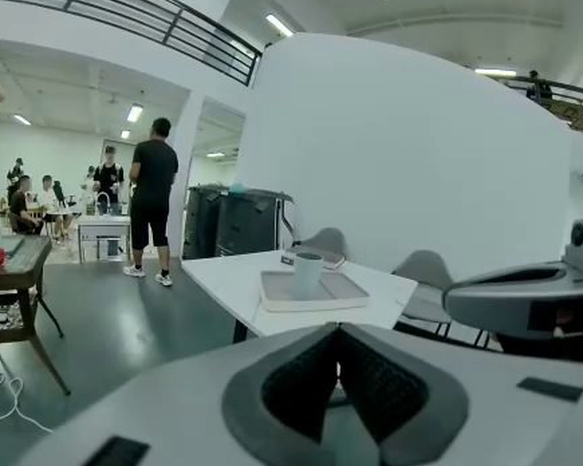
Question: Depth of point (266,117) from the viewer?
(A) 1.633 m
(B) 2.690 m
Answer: (B)

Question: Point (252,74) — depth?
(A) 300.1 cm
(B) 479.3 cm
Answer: (A)

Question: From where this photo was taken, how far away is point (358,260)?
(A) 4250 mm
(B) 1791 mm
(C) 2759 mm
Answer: (B)

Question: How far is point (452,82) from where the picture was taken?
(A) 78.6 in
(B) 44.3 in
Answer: (B)

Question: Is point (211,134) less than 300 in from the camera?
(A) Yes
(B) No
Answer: (A)

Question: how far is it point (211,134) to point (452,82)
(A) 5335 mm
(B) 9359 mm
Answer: (A)

